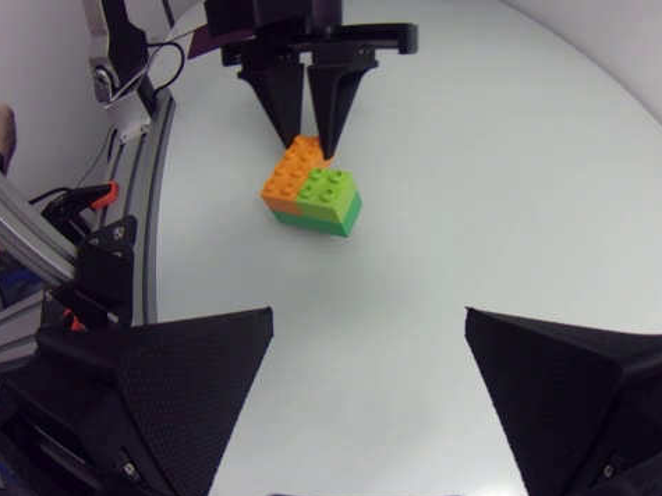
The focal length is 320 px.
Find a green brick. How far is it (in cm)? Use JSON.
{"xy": [325, 195], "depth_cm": 20.8}
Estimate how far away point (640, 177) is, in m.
0.334
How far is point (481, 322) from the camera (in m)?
0.098
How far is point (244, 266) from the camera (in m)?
0.274
